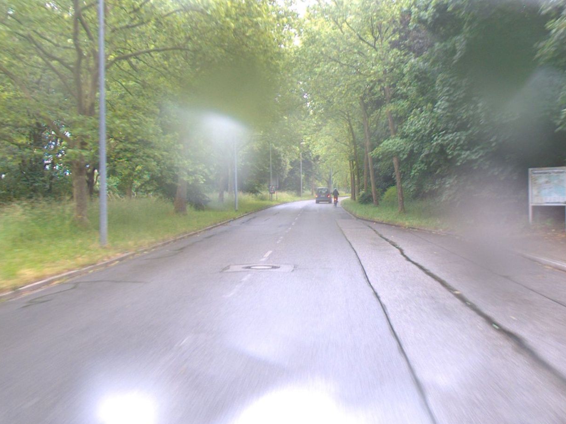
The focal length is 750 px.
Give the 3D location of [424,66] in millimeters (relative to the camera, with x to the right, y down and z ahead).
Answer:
(5431, -5341, 28366)

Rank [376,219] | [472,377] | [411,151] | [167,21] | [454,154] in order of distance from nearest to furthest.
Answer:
[472,377], [454,154], [167,21], [411,151], [376,219]

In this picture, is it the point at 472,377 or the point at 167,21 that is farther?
the point at 167,21

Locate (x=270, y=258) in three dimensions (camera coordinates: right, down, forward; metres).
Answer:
(-0.29, 1.03, 17.52)

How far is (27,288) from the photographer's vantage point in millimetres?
12843

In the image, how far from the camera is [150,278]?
1391 centimetres

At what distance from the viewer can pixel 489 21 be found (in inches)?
888

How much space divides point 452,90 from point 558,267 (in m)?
11.8

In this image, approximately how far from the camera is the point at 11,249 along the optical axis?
1712cm

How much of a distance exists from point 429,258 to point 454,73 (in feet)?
39.8

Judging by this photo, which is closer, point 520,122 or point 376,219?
point 520,122

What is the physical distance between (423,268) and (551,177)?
9319mm

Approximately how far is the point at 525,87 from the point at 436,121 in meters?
4.50

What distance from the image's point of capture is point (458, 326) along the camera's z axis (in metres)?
8.73

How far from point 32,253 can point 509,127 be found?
1443 centimetres

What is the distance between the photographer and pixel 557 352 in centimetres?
716

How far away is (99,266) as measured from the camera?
1668 cm

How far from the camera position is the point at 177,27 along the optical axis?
32418mm

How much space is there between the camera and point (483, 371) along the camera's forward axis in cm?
649

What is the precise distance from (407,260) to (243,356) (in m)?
10.4

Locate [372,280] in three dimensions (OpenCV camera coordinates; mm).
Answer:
(1595, 1165, 13327)

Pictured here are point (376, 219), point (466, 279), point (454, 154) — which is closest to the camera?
point (466, 279)

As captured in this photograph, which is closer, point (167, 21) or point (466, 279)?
point (466, 279)
